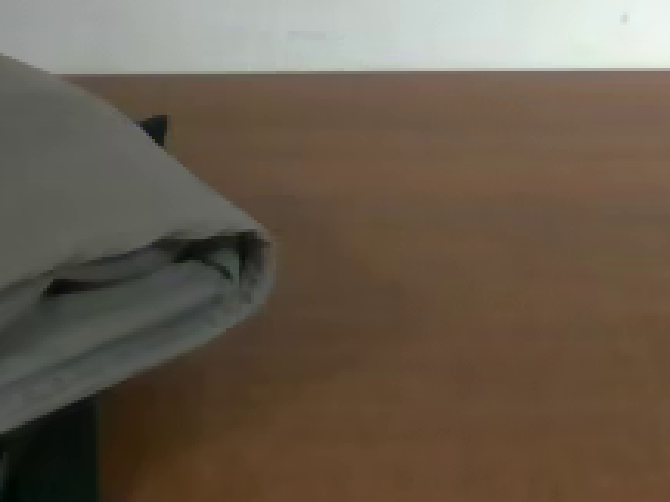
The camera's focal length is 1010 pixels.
How much farther away does the point at (131,20) sit than the point at (13,224)? Tell me briefly.
Estimated 0.31 m.

How much distance separates the camera from the point at (373,165)? Tell me briefly.
0.52 m from the camera.

Along the viewing direction, how far away is the point at (246,410)? Answer in a sentence.
The depth is 0.37 m.

What's the depth to the point at (352,398)? Tell me briefly.
0.37 m from the camera.

How far back from the lens is the point at (628,171)? Tell me briefly.
Roughly 0.51 m.

